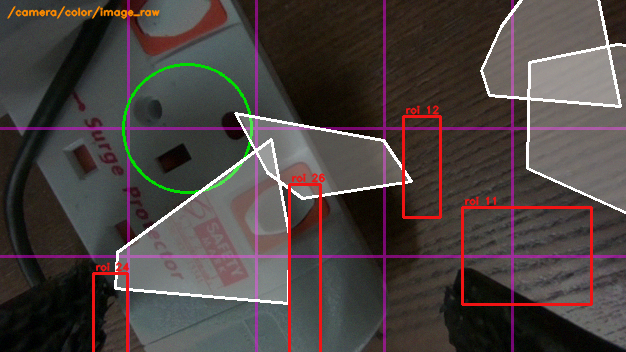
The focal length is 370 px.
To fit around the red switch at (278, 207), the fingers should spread 0.022 m.
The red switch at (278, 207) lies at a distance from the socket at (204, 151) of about 0.022 m.
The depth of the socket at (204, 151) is 0.088 m.
